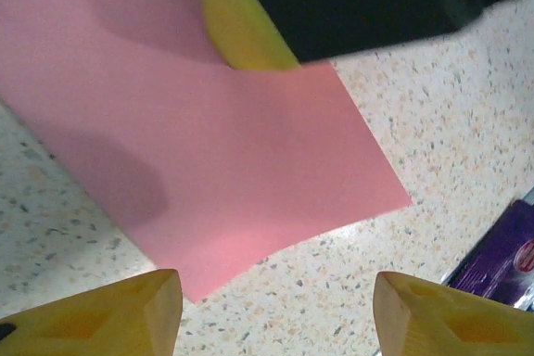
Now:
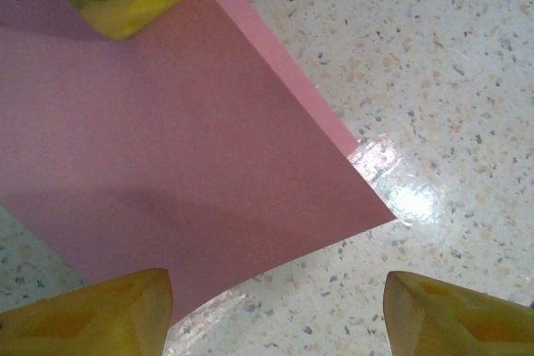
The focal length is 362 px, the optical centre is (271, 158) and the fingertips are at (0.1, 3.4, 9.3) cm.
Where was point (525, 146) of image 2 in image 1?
[460, 155]
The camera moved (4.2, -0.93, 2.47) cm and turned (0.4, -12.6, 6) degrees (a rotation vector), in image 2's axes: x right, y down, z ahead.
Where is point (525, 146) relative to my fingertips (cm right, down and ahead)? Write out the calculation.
Same point in image 1: (460, 155)
Lens distortion: small
Corrected for the turn = (460, 155) rotated by (-0.4, 12.6, -6) degrees = (575, 130)
Parallax in x = 575 - 525 = 50 px
Pixels from centre = 575 - 271 = 304 px
Depth = (focal length * move right - pixels from centre * move ahead) / parallax = (362 * 4.2 - 304 * 2.47) / 50 = (1520.4 - 750.88) / 50 = 769.52 / 50 = 15.4 cm
Right of the camera = (x - centre x) * depth / focal length = (525 - 271) * 15.4 / 362 = 10.8 cm
Down from the camera = (y - centre y) * depth / focal length = (146 - 158) * 15.4 / 362 = -0.5 cm
Offset = (right, down, depth) - fingertips = (10.8, -0.5, 15.4) - (0.1, 3.4, 9.3) = (10.7, -3.9, 6.1) cm
Would closing now pinch that exact spot? no
